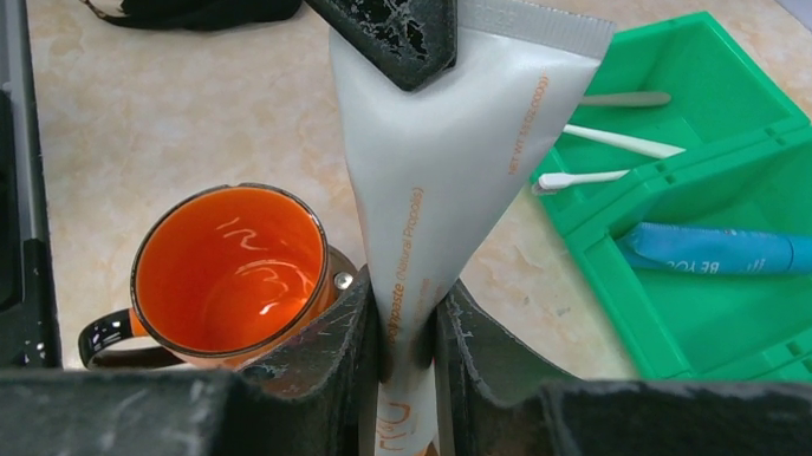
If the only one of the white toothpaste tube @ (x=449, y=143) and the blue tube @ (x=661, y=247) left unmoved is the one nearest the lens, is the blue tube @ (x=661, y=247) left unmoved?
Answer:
no
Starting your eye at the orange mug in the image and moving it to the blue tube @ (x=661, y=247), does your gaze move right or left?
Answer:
right
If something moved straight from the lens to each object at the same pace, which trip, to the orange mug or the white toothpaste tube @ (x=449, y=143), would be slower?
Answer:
the orange mug
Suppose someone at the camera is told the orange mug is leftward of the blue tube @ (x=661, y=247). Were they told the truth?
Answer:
yes
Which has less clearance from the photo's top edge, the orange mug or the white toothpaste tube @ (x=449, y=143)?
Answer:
the white toothpaste tube
